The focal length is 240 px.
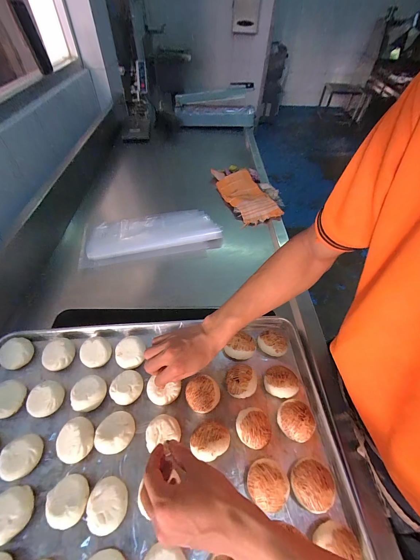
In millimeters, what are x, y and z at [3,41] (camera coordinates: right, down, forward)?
(-626, -723, 719)

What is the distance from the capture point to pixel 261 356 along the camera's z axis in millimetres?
487

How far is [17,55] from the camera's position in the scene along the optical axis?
2.556ft

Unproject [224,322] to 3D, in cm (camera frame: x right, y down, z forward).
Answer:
(2.3, 7.0, 39.3)

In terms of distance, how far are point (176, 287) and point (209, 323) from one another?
21.8 cm

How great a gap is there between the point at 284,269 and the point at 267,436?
268mm

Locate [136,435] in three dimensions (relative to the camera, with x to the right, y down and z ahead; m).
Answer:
(-0.122, 0.259, 0.396)

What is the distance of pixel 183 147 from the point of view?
4.271 ft

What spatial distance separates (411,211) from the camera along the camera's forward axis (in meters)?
0.221

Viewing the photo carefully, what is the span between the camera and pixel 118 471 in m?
0.365

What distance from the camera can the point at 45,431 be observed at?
1.321ft

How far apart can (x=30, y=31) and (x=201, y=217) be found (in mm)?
793

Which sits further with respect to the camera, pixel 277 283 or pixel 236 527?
pixel 277 283

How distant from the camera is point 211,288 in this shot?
0.614 metres

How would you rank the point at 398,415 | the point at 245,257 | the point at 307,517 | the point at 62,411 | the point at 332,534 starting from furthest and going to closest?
the point at 245,257 > the point at 62,411 > the point at 307,517 > the point at 332,534 > the point at 398,415

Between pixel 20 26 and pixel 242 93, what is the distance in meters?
1.111

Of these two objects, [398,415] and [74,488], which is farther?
[74,488]

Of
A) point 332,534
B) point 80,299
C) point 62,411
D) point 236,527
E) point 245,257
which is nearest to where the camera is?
point 236,527

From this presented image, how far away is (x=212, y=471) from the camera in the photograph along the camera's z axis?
279 millimetres

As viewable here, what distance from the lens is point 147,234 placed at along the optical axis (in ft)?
2.262

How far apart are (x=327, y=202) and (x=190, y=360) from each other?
298 millimetres

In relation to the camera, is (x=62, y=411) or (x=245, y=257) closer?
(x=62, y=411)

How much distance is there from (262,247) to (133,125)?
3.375 feet
